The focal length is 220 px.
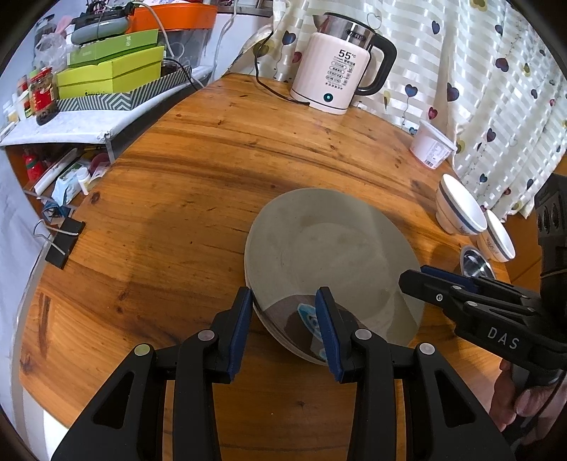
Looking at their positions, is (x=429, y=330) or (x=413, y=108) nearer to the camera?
(x=429, y=330)

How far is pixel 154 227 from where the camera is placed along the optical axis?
162 mm

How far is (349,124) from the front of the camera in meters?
0.413

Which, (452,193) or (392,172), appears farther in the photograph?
(392,172)

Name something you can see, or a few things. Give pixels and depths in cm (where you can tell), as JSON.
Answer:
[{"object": "binder clip", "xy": [64, 245]}, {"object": "round wooden table", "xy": [213, 160], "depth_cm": 22.7}, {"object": "grey-green plate", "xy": [330, 245], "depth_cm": 15.9}]

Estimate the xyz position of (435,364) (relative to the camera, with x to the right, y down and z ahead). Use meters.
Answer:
(0.054, 0.045, 0.052)

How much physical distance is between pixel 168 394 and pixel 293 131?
35.3 cm

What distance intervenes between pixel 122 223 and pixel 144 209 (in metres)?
0.025

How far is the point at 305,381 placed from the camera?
12.5cm

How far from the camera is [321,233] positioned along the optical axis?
16.2cm

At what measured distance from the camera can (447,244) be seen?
264 millimetres

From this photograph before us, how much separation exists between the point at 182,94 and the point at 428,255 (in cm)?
60.0

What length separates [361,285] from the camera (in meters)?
0.150

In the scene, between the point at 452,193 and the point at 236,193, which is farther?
the point at 452,193

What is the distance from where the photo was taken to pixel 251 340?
0.135 m

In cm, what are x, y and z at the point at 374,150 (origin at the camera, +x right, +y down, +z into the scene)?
(17.6, -16.7, 36.5)

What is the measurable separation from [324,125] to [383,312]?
34.6cm

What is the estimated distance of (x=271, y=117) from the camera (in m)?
0.328
